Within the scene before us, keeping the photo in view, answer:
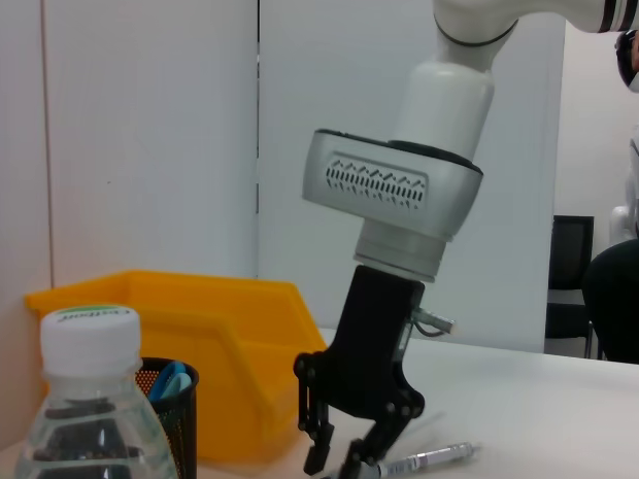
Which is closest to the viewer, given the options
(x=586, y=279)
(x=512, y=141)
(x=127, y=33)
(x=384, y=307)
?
(x=384, y=307)

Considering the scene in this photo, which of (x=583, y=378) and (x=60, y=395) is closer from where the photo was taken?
(x=60, y=395)

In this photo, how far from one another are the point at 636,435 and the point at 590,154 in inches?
90.48

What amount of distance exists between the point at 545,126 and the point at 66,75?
1.788 feet

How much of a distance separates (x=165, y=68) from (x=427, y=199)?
41.5 centimetres

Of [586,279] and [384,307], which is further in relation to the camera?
[586,279]

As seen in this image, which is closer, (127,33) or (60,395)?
(60,395)

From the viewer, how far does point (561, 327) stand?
2420mm

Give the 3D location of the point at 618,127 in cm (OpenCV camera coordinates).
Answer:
(120.5, -45.3, 258.2)

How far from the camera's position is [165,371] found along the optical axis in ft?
1.270

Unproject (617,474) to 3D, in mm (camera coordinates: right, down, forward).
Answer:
(225, 178, 482)

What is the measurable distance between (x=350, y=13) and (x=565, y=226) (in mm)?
2031

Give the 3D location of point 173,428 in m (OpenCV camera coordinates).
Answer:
(-0.077, 0.100, 0.332)

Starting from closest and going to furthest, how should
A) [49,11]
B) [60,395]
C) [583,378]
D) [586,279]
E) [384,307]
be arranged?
[60,395], [384,307], [49,11], [583,378], [586,279]

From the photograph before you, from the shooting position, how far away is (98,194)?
1.945ft

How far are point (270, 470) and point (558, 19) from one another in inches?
24.05

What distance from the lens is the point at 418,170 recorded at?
1.244 ft

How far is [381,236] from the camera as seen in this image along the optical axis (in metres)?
0.402

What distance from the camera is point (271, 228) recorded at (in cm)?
90.9

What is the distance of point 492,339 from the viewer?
0.827m

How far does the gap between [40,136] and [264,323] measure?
0.825ft

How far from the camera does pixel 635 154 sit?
199.5 cm

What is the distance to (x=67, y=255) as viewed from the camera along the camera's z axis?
0.560m
